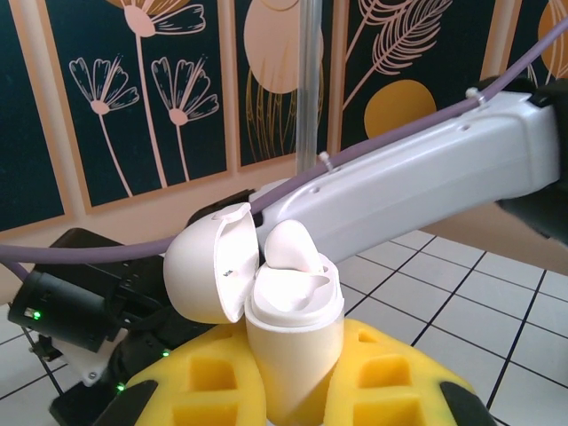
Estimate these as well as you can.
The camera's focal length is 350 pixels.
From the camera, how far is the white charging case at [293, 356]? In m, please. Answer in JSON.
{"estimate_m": 0.066}
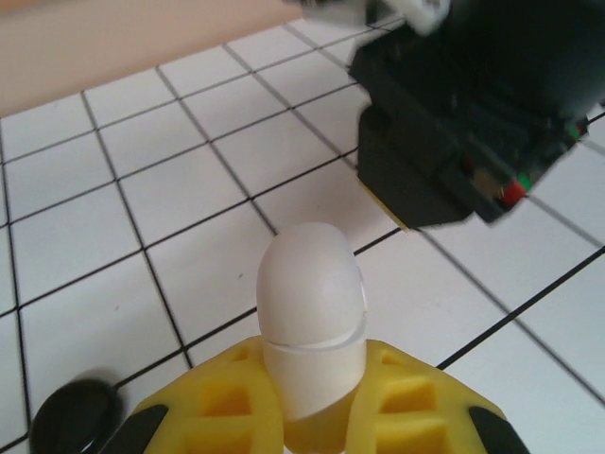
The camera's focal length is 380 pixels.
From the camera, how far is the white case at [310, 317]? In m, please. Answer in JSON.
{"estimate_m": 0.064}
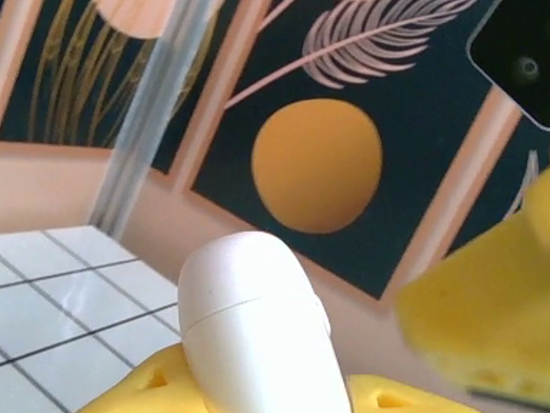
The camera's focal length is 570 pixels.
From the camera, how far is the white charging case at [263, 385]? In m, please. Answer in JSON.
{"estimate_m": 0.070}
